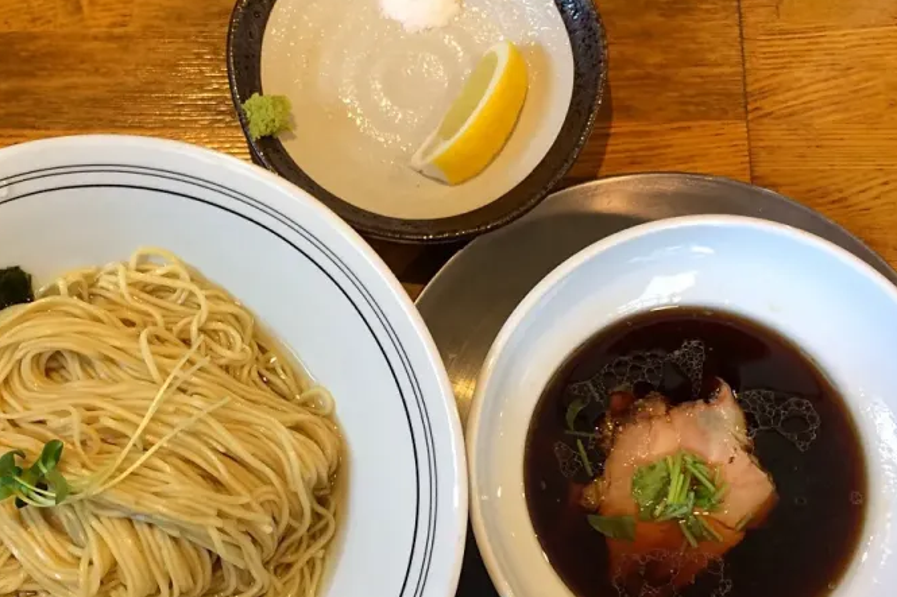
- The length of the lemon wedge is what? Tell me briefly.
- 5.6 cm.
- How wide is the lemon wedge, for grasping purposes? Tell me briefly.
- Probably around 2.4 cm.
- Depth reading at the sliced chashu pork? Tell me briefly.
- About 44.5 cm.
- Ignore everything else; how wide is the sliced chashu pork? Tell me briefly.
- I'd put it at 5.8 cm.
